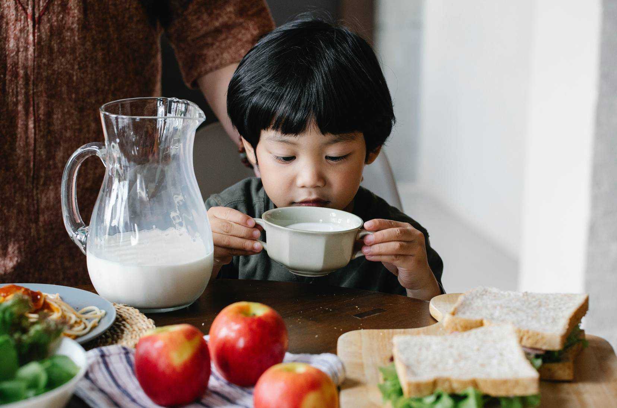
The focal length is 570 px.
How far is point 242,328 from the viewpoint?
677 mm

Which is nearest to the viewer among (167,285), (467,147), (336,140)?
(167,285)

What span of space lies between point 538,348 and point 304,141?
602 mm

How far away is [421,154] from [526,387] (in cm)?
474

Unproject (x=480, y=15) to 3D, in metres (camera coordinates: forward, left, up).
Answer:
(4.23, -1.28, 1.40)

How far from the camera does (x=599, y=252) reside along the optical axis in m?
2.34

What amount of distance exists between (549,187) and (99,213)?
2.36 metres

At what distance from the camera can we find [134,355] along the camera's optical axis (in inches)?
27.0

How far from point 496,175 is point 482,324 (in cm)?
339

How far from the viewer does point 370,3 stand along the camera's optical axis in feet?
12.4

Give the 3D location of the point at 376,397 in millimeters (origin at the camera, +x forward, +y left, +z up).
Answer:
(677, -81, -230)

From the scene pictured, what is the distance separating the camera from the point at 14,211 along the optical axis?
1301 millimetres

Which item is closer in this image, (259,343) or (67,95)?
(259,343)

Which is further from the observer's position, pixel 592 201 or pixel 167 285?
pixel 592 201

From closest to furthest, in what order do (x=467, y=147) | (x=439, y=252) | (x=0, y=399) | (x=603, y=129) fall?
1. (x=0, y=399)
2. (x=603, y=129)
3. (x=439, y=252)
4. (x=467, y=147)

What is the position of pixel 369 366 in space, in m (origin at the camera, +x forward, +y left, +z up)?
(0.74, -0.08, -0.21)

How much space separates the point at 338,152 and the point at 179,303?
456mm

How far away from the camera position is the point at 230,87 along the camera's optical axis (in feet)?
4.31

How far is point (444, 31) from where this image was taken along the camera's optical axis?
483 cm

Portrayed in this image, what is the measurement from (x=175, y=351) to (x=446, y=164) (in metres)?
4.42

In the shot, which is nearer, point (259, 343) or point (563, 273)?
point (259, 343)

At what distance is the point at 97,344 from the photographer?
2.60 feet

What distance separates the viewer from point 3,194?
4.22ft
